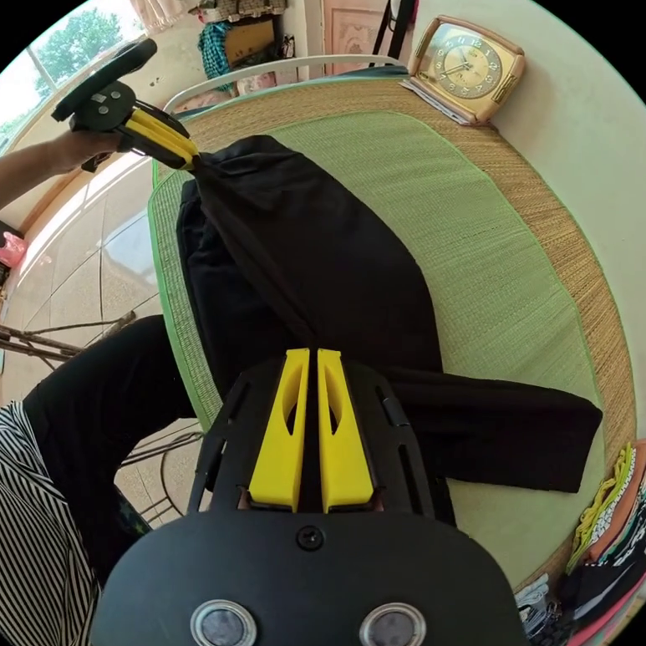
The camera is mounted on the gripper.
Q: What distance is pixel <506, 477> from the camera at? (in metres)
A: ~0.219 metres
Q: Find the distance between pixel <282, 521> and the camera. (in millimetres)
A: ~41 millimetres
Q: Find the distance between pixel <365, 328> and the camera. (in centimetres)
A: ~26.3 centimetres
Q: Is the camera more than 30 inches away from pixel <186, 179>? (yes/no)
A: no
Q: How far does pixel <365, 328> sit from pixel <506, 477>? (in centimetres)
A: ~29.1 centimetres
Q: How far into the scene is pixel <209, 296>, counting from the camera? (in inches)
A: ~10.4 inches
